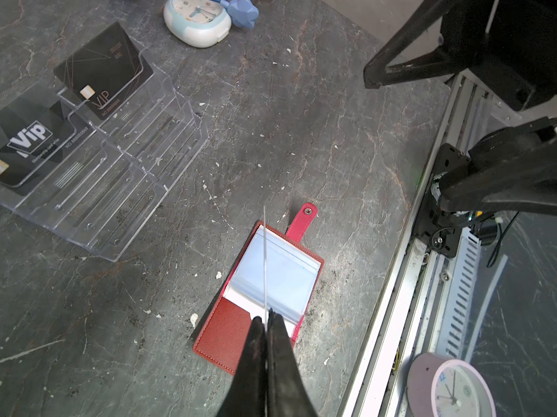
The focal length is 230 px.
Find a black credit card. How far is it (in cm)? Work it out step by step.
Position in the image: (104, 71)
Edge pixels: (77, 96), (136, 48)
Size in pixels = √((136 − 77)² + (96 − 48)²) = 76 px
Actual size ≈ 8.2 cm
Distance = focal length × actual size ÷ size in pixels = 230 × 8.2 ÷ 76 = 24.8 cm
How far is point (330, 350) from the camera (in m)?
0.287
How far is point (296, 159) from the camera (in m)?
0.370
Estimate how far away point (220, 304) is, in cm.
27.1
